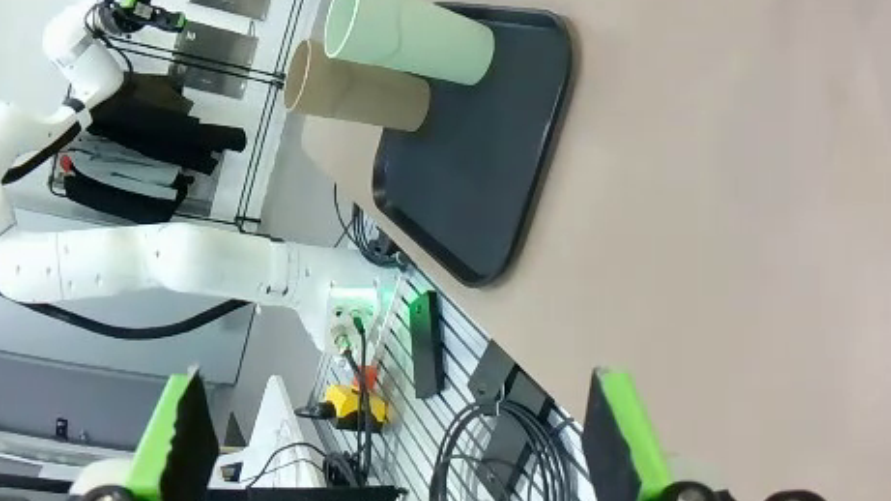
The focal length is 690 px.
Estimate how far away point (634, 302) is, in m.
0.46
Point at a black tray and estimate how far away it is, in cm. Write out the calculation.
Position in the image: (455, 182)
Edges: (431, 253), (511, 8)
Size in the image = √((511 - 431)² + (253 - 8)²) = 258 px
Physical size ≈ 26.3 cm
Distance = focal length · physical size / size in the image = 690 · 26.3 / 258 = 70.3 cm
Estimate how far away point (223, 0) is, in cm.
439.2
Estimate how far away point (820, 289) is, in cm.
32.0
